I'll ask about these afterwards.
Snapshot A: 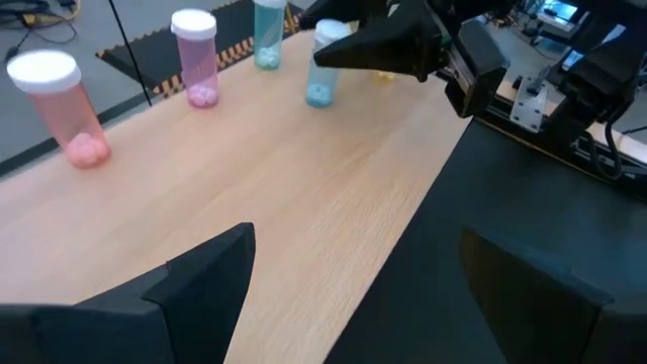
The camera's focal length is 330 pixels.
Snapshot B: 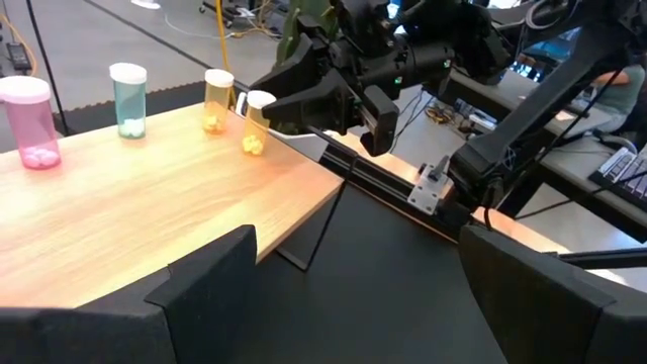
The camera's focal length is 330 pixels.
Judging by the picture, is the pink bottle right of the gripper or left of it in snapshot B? left
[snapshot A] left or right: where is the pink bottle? left
